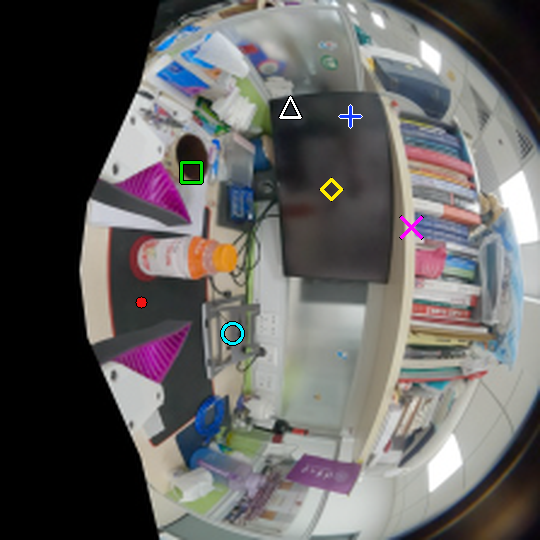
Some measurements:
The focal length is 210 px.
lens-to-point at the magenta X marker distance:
0.368 meters
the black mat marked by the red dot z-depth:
0.343 meters
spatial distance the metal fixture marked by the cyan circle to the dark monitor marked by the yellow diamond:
0.500 meters
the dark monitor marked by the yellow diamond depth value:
0.520 meters
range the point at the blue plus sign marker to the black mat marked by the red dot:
0.663 meters
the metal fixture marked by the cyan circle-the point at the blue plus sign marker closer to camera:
the point at the blue plus sign marker
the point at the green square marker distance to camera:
0.348 meters
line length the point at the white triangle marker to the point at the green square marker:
0.365 meters
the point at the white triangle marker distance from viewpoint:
0.461 meters
